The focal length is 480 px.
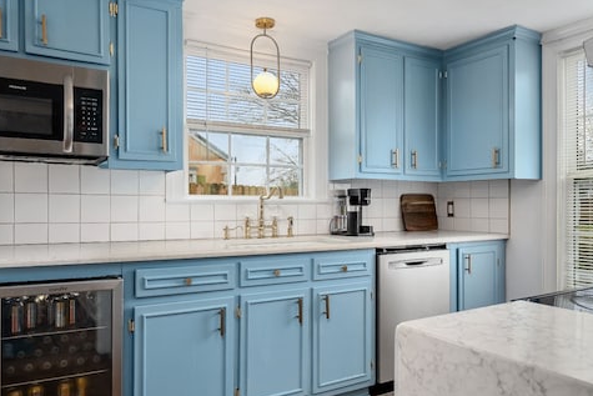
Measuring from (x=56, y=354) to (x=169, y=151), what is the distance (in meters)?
1.17

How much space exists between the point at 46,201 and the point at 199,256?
97 cm

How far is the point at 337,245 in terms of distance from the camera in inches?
109

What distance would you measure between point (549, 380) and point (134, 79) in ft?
7.71

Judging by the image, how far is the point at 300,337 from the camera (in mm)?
2639

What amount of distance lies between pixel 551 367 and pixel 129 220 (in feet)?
8.08

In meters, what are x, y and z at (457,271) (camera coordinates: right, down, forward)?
(1.10, 0.51, 3.38)

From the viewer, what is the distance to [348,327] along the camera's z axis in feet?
9.29

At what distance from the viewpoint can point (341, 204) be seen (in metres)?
3.62

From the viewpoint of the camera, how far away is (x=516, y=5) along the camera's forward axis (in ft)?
9.95

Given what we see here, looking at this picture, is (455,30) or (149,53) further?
(455,30)

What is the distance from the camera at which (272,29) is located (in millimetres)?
3309

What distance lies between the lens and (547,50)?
354cm

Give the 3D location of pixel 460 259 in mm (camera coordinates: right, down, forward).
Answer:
(1117, 421, 3387)

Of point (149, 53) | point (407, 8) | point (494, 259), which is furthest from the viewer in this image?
point (494, 259)

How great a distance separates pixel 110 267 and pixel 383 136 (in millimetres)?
2220

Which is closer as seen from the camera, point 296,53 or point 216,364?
point 216,364

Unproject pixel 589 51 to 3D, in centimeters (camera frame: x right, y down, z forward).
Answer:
(64, -32, 110)

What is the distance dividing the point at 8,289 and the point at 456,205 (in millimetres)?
3375

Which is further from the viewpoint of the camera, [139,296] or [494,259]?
[494,259]

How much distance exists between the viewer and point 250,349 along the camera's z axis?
2.46 meters

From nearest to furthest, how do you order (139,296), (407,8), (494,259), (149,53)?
(139,296) < (149,53) < (407,8) < (494,259)

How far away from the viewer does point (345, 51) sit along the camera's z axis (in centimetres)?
350
